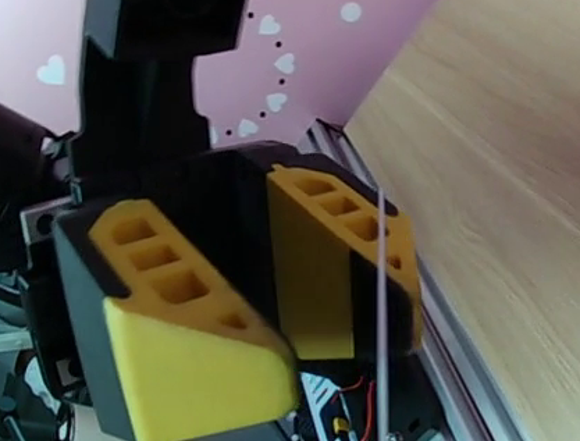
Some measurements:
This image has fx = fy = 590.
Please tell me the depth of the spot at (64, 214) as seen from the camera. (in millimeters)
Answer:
Looks like 137 millimeters.
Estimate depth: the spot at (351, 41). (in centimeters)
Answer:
63 centimeters, roughly.
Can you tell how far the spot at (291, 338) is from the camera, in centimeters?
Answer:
18 centimeters or so.
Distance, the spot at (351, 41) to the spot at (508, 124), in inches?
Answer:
approx 11 inches
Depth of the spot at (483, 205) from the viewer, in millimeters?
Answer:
Close to 383 millimeters.
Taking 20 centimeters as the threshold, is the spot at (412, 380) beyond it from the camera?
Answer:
Yep
